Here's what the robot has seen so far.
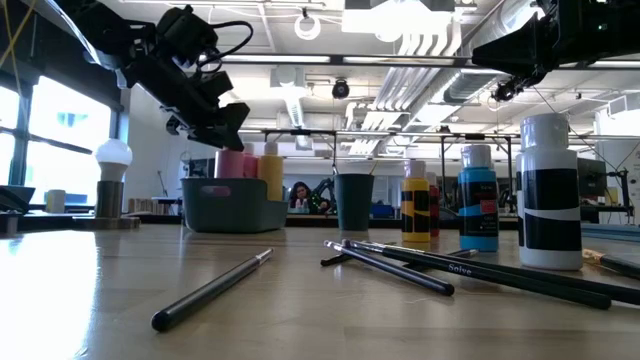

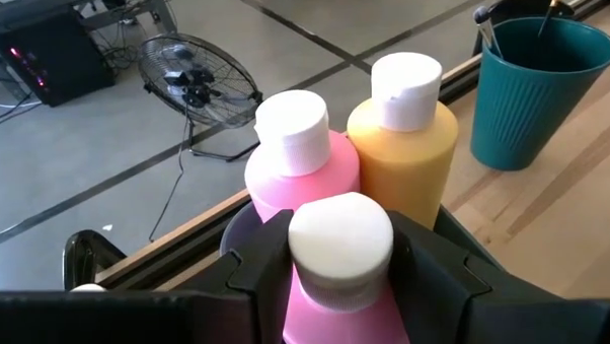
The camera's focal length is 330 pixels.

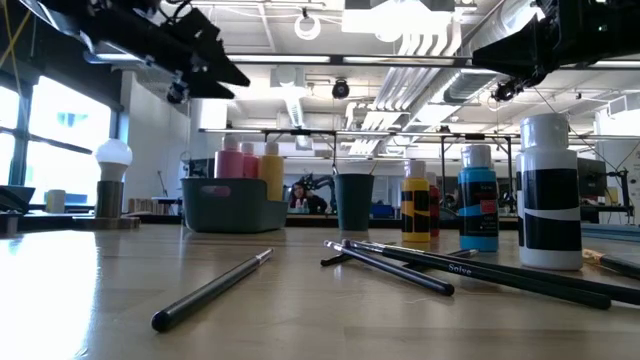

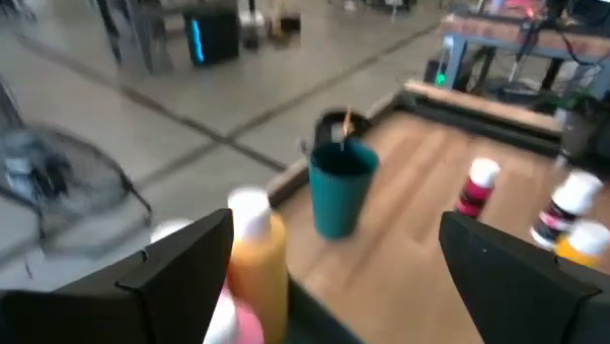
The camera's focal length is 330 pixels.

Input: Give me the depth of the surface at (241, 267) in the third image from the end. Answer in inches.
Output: 2.6
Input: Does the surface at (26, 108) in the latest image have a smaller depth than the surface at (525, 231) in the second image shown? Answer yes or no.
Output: no
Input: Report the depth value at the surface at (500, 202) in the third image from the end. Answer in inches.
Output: 10.5
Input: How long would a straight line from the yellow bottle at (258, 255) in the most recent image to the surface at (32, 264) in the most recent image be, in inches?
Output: 64.8
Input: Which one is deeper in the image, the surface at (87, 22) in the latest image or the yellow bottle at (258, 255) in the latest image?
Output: surface at (87, 22) in the latest image
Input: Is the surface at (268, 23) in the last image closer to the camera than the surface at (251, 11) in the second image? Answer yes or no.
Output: no
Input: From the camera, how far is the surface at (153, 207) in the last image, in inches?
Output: 66.5
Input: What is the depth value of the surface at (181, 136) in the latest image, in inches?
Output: 90.0
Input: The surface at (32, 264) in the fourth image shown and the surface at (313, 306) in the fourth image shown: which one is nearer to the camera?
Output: surface at (313, 306) in the fourth image shown
